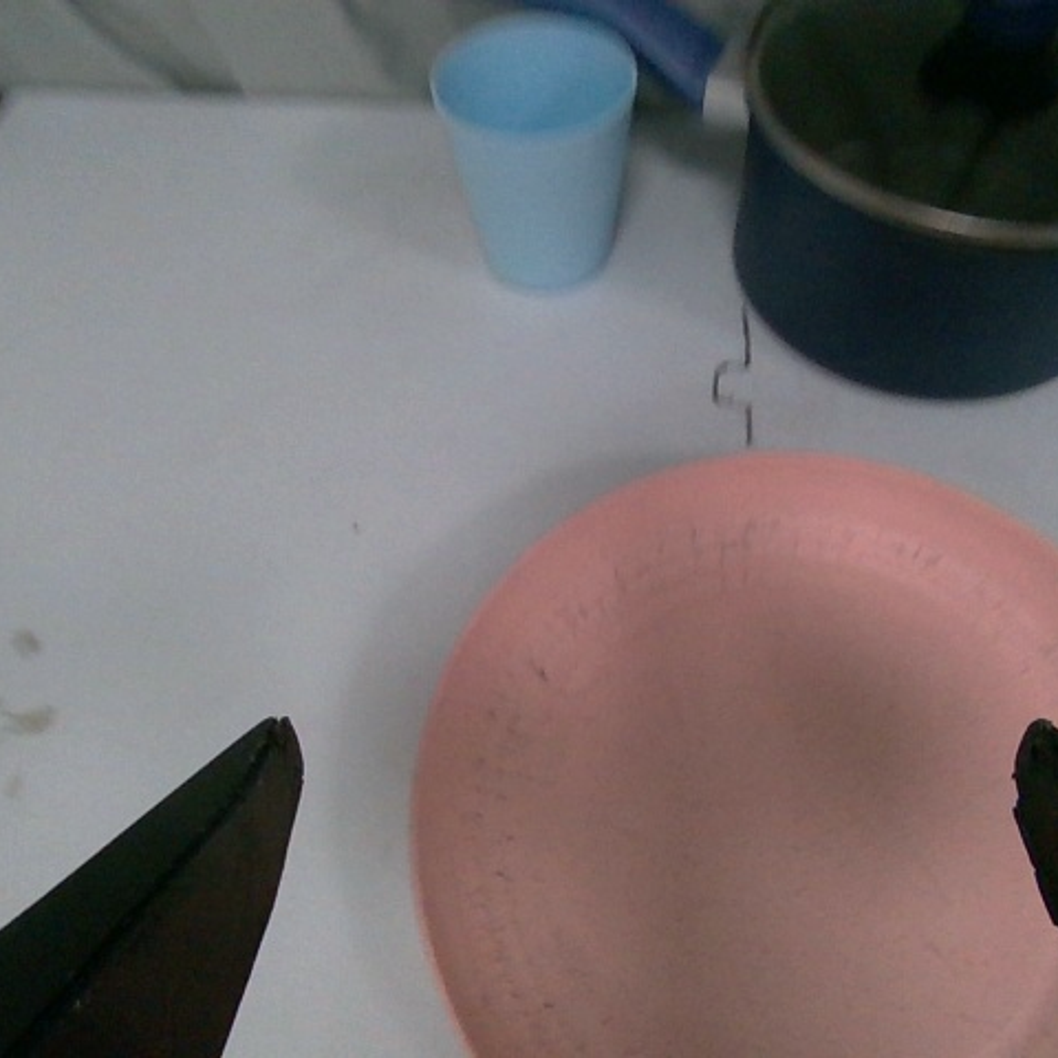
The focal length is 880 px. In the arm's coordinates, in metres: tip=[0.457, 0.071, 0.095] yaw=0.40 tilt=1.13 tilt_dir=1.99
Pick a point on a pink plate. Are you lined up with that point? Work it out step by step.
Pink plate: pixel (715, 792)
Going straight down, the gripper lands at: (606, 972)
Offset right in the image ≈ 0.034 m
Offset up in the image ≈ 0.050 m
Image right, in the arm's axes = (cos(yaw), sin(yaw)) = (cos(0.40), sin(0.40)) = (0.921, 0.389)
Image up, in the arm's axes = (-sin(yaw), cos(yaw)) = (-0.389, 0.921)
Move = offset right · image right + offset up · image up = 0.034 · (0.921, 0.389) + 0.050 · (-0.389, 0.921) = (0.012, 0.059) m
Target = tip + move = (0.457, 0.071) + (0.012, 0.059) = (0.469, 0.130) m
Distance to move = √(0.012² + 0.059²) = 0.060 m
Lined up (within 0.02 m)? 0.060 ≥ 0.02, so no
